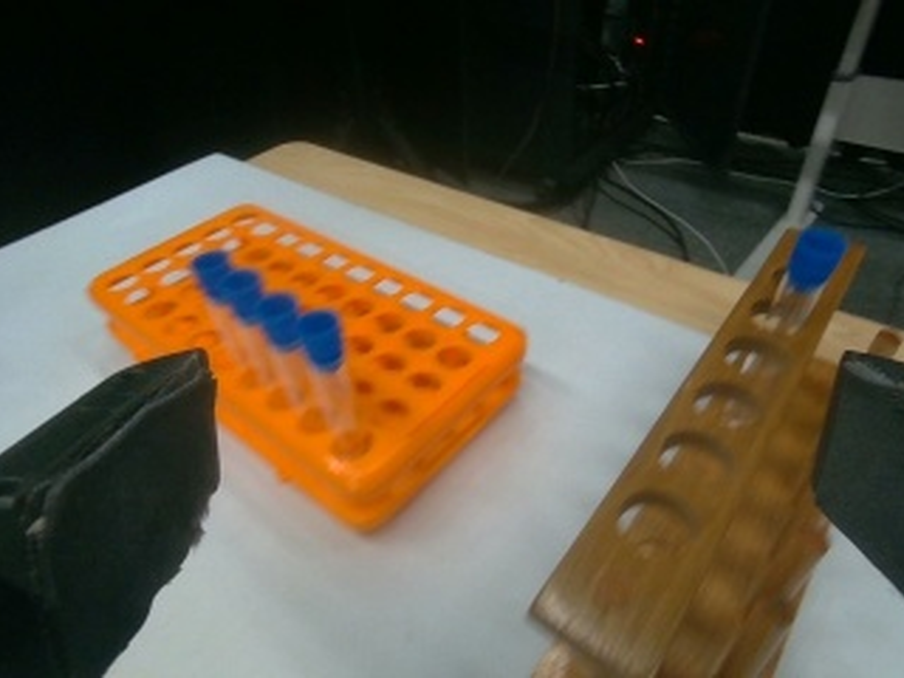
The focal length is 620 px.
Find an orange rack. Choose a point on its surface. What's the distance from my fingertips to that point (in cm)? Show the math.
Where the fingertips would meet: at (499, 373), depth ≈ 11.2 cm
Orange rack: at (402, 382), depth ≈ 28.7 cm
Forward = object depth - fingertip depth = 28.7 - 11.2 = 17.5 cm
Right of the fingertips ≈ -3.1 cm
Down from the fingertips ≈ 1.4 cm
Straight-line distance = sqrt(forward^2 + right^2 + down^2) = sqrt(17.5^2 + (-3.1)^2 + 1.4^2) = 17.8 cm
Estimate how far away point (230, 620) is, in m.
0.25
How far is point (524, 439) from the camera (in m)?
0.32
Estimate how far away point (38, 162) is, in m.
0.98
